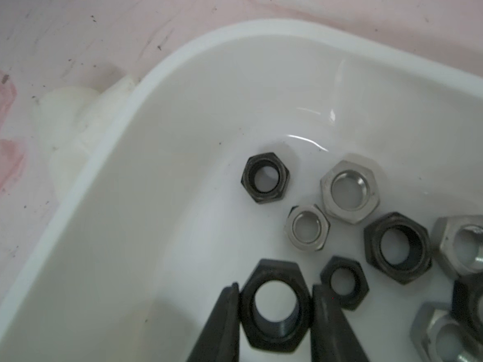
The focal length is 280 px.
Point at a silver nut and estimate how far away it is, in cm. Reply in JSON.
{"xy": [351, 175], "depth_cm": 12.8}
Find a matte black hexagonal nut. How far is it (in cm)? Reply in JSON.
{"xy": [351, 300], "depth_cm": 11.4}
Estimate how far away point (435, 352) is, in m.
0.106
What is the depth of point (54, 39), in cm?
18.0
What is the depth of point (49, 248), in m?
0.087
